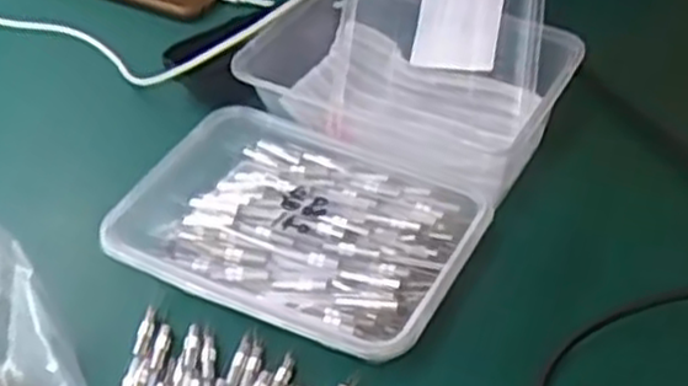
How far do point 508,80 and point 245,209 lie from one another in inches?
6.85

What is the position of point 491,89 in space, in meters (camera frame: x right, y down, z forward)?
(0.089, -0.062, 0.532)

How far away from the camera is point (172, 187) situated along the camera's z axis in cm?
49.1

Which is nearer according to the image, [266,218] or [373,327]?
[373,327]

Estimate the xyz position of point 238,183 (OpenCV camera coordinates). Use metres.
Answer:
(-0.056, -0.004, 0.492)

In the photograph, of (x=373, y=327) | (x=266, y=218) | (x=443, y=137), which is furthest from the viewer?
(x=443, y=137)

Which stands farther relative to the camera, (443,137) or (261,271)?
(443,137)

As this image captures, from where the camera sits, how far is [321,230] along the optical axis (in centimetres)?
44.7

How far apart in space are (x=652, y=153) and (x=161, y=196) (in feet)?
0.932

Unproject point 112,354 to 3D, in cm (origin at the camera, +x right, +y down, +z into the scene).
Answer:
(-19.0, 13.6, 76.5)

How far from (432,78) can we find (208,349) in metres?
0.223

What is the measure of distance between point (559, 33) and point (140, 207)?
248 millimetres

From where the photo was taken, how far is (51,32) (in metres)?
0.677

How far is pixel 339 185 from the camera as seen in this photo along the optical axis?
1.552 feet

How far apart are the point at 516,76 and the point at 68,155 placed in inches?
14.95

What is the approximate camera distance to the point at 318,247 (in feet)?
1.443

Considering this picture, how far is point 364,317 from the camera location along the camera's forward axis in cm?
41.3

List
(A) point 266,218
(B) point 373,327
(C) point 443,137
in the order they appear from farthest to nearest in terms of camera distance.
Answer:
(C) point 443,137 → (A) point 266,218 → (B) point 373,327

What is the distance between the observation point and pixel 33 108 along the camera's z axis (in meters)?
0.715

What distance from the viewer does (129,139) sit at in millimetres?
716

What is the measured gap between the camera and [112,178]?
2.412 ft

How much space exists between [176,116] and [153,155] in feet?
0.443
